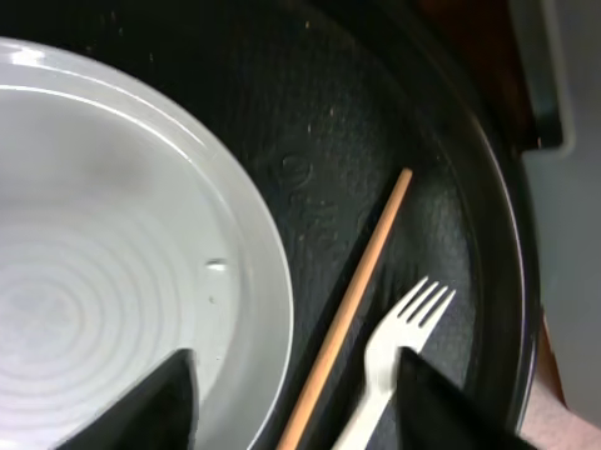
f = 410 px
foreground pick, the pale grey plate seen at column 45, row 275 vs the spot at column 501, row 175 ... the pale grey plate seen at column 45, row 275
estimated depth of the spot at column 311, row 241 ... 17 centimeters
distance from camera to the wooden chopstick seen at column 353, row 294 ... 17 centimeters
depth reading for the spot at column 238, row 120 ... 15 centimeters
distance between the spot at column 343, row 283 and the spot at column 308, row 311 ... 2 centimeters
depth at the spot at column 502, row 24 ... 17 centimeters
the spot at column 502, row 24 → the spot at column 311, row 241 length ... 12 centimeters
